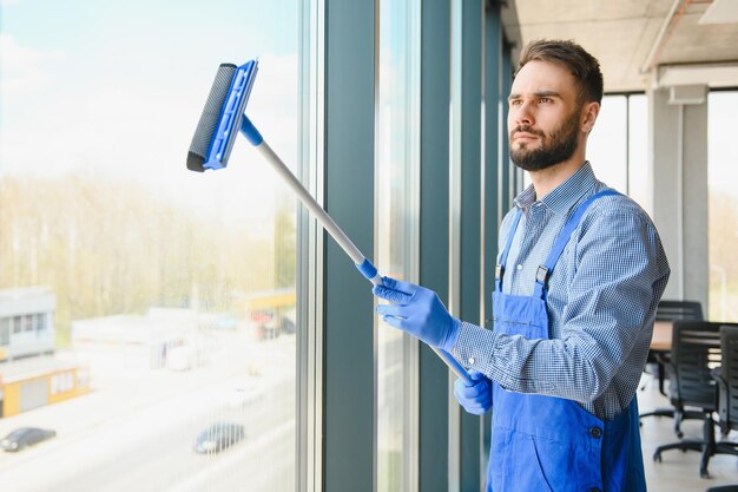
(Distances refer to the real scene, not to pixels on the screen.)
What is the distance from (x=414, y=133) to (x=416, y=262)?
19.2 inches

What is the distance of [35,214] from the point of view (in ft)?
2.31

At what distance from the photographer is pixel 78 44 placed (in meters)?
0.77

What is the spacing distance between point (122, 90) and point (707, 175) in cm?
800

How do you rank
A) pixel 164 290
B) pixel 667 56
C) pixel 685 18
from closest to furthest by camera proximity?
pixel 164 290, pixel 685 18, pixel 667 56

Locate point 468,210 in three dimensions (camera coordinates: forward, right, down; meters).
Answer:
(3.61, 0.50, -0.18)

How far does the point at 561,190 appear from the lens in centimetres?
150

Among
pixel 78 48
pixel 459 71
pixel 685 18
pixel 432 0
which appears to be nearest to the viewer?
pixel 78 48

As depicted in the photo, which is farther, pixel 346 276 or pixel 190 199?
pixel 346 276

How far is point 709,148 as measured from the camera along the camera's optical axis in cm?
787

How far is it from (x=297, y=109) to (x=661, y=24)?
5.50 m

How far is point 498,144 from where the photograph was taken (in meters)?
5.12

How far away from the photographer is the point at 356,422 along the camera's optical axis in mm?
1561

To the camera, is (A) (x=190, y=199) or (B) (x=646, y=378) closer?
(A) (x=190, y=199)

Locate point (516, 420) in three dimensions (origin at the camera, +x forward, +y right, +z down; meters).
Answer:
(1.44, 0.30, 0.35)

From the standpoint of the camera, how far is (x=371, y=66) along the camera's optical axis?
154 cm

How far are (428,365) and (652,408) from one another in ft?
14.1

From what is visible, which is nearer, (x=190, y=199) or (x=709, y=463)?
(x=190, y=199)

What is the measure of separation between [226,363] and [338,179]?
1.78 ft

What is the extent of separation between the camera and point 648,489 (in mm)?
4227

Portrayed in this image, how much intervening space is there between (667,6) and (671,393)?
2934 mm

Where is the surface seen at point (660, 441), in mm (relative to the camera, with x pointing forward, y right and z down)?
(5195, 2122, 1423)

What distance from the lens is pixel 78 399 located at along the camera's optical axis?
2.52ft
